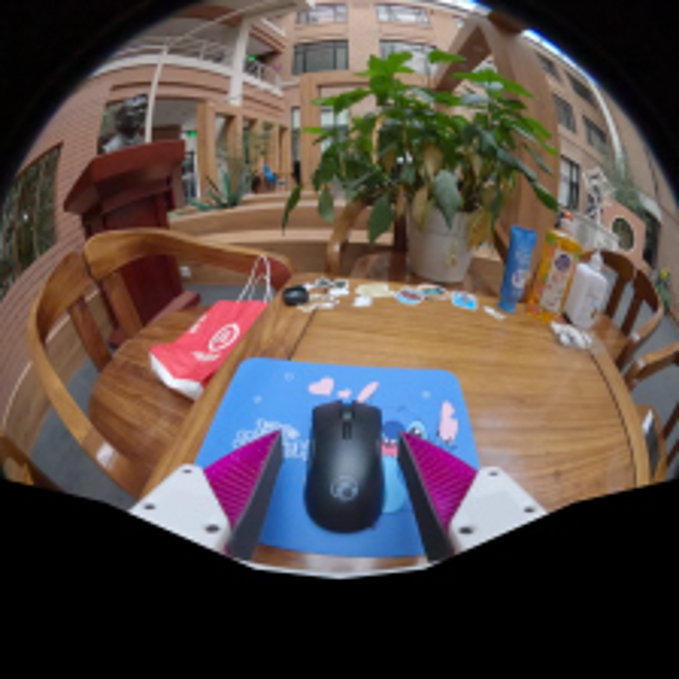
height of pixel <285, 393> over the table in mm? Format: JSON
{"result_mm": 0}
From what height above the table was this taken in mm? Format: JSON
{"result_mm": 215}
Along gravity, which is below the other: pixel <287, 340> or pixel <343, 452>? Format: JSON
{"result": "pixel <287, 340>"}
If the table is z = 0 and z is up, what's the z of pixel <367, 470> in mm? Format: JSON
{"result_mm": 34}
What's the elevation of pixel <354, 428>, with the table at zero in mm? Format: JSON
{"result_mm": 35}
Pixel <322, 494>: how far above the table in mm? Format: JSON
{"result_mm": 31}
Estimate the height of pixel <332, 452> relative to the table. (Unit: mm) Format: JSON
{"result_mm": 37}
